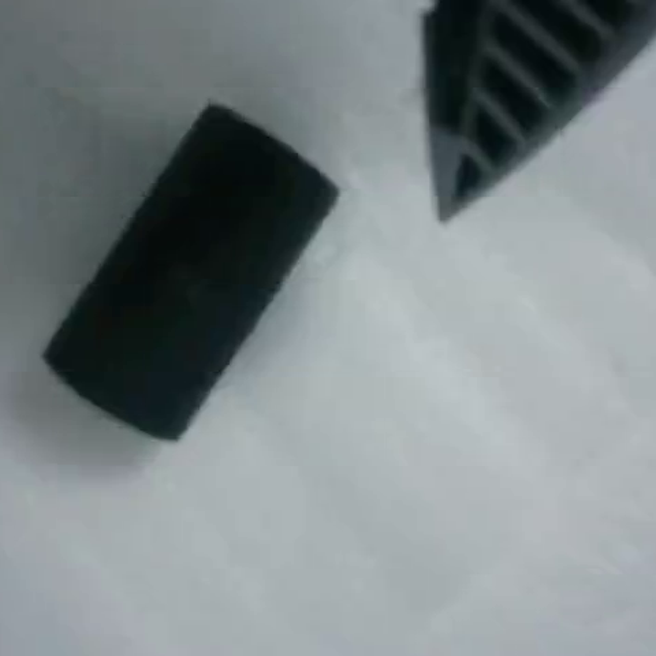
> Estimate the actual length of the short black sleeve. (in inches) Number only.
2.7
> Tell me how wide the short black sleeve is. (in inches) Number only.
1.4
